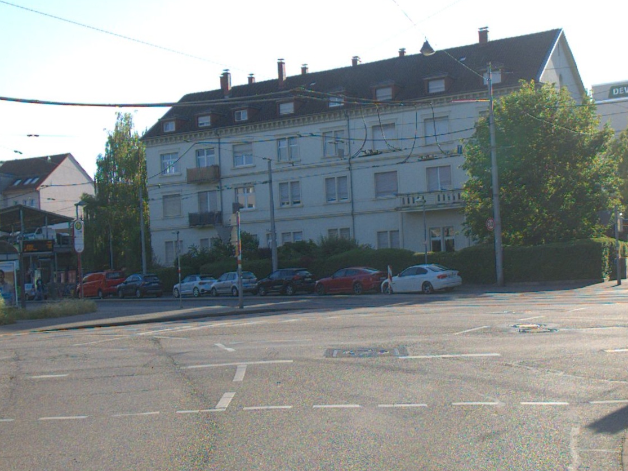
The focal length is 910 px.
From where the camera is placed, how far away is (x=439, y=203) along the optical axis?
218 feet

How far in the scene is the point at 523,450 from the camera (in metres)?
6.98

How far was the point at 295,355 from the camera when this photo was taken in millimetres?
13533

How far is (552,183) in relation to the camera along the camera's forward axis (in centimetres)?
4822

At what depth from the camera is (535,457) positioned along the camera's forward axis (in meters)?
6.83

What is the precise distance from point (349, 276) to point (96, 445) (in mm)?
41735

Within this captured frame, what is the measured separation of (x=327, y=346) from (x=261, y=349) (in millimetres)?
1077

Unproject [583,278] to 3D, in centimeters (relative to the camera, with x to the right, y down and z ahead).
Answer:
(1290, 192, 4302)

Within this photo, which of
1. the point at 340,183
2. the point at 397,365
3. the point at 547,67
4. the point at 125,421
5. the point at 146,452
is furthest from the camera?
the point at 340,183

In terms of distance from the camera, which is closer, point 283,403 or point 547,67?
point 283,403

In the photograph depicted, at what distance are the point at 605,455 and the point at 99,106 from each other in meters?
27.1

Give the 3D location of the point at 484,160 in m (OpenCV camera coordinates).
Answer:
(9.70, -4.06, 51.41)

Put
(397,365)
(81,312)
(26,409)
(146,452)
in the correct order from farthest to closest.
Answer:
1. (81,312)
2. (397,365)
3. (26,409)
4. (146,452)

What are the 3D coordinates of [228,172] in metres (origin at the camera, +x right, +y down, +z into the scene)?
(-7.21, -5.15, 77.93)

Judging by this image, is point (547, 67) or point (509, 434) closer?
point (509, 434)

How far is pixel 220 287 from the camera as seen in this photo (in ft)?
190

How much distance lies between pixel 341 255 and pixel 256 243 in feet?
35.1

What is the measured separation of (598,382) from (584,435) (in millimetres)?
2926

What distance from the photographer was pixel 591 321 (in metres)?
17.6

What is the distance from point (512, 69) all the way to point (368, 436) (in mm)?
62545

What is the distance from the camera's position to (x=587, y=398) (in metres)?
9.23

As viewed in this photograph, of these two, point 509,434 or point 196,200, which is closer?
point 509,434

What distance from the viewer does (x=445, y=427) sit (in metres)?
8.03
